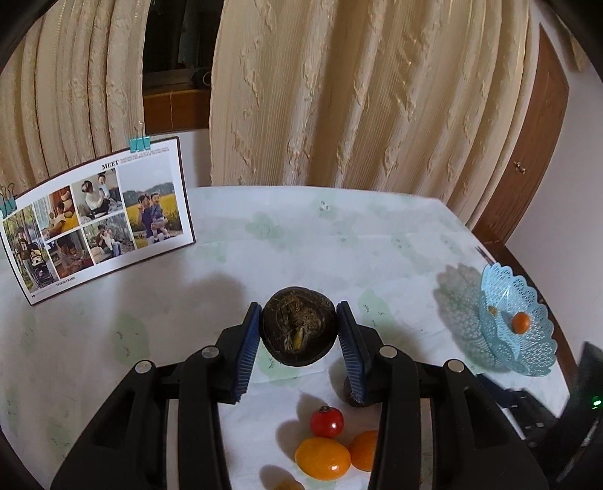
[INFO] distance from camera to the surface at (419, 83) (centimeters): 43
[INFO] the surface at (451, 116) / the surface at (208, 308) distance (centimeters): 85
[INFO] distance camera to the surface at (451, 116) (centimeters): 55
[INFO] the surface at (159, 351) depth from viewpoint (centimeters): 18
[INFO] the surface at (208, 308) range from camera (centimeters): 23
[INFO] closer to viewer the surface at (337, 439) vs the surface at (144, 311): surface at (337, 439)
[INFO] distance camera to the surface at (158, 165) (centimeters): 23
